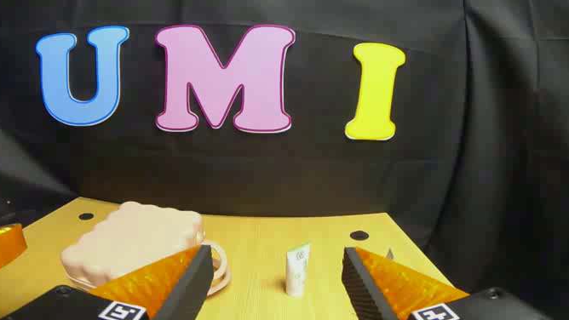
depth of the suitcase at (129, 242) - 42.6 cm.
the spot at (495, 197) distance to camera - 70.7 cm.
est. distance the suitcase at (129, 242) to the spot at (495, 197) - 101.6 cm.
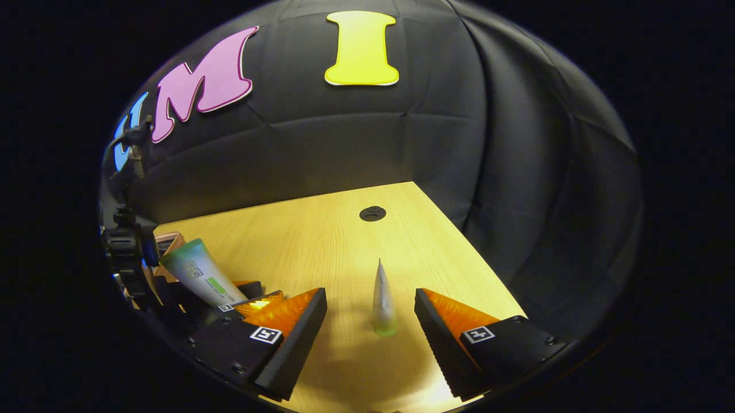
depth of the wooden table at (321, 241) - 31.2 cm.
the spot at (360, 191) distance to camera - 46.7 cm.
est. distance the spot at (360, 191) to the wooden table at (321, 241) - 20.3 cm.
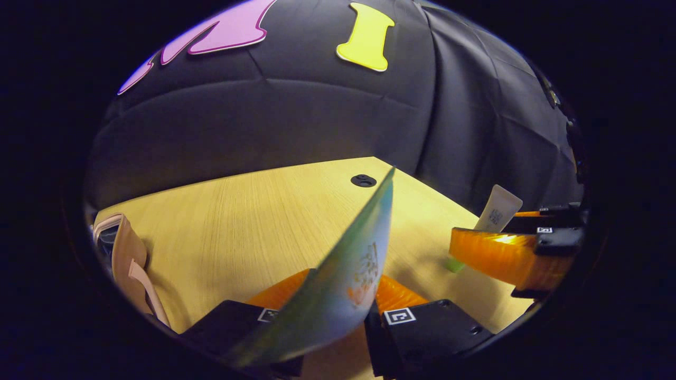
depth of the spot at (399, 145) - 48.6 cm.
the spot at (413, 163) distance to camera - 56.4 cm.
est. distance the spot at (210, 127) to the spot at (399, 145) - 50.3 cm.
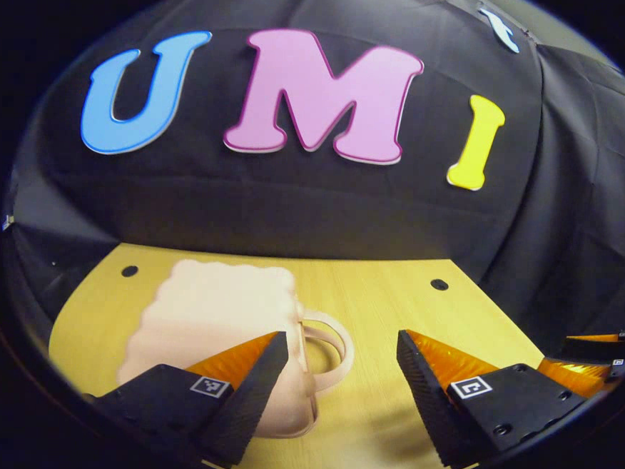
depth of the spot at (483, 178) - 42.8 cm.
the spot at (394, 223) distance to camera - 51.4 cm.
est. distance the spot at (212, 362) to the spot at (472, 380) - 12.5 cm.
